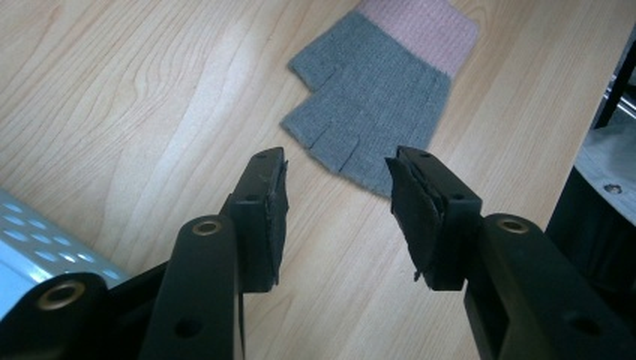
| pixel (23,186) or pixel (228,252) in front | pixel (228,252) |
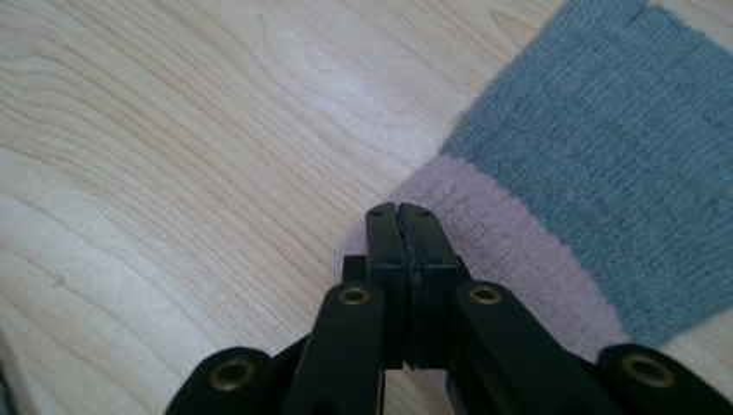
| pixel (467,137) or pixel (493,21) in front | pixel (467,137) |
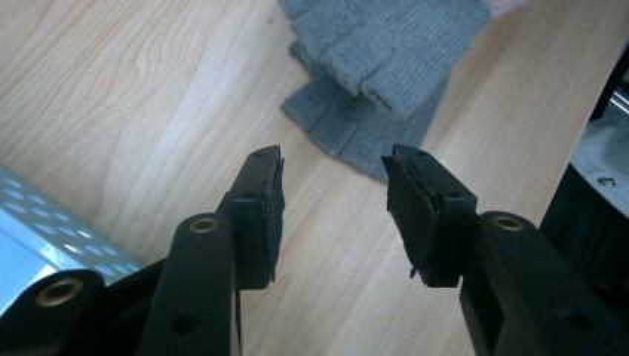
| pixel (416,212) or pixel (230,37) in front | pixel (416,212) |
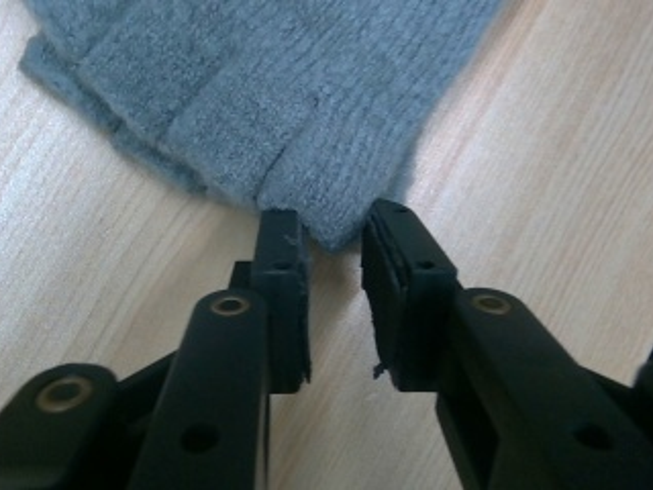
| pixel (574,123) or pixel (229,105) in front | pixel (229,105) |
